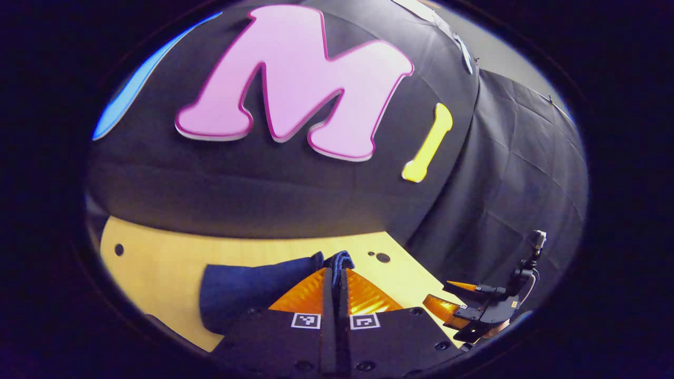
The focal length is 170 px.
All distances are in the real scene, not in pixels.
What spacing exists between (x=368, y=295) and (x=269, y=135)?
0.235m

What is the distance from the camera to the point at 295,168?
10.22 inches

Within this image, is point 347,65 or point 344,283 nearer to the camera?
point 344,283

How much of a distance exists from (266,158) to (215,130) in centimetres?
9.4

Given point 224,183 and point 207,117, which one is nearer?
point 207,117

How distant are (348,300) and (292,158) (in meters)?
0.224

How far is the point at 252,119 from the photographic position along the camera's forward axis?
0.179m

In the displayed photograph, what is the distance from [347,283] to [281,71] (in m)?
0.264

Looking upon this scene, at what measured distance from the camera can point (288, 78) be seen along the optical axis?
0.524 ft

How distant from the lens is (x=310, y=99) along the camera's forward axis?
188 mm

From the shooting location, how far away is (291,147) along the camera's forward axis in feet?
0.770

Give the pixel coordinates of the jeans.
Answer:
[242, 289]

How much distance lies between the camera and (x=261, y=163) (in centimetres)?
23.4

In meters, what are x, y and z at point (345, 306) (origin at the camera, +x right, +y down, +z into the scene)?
(0.006, 0.075, 0.077)

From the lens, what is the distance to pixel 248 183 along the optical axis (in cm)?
24.6

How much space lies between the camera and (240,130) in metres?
0.181

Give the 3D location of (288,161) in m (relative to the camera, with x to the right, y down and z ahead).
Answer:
(-0.074, -0.055, 0.248)

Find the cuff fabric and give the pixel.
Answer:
[339,259]

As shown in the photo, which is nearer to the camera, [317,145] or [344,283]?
[344,283]
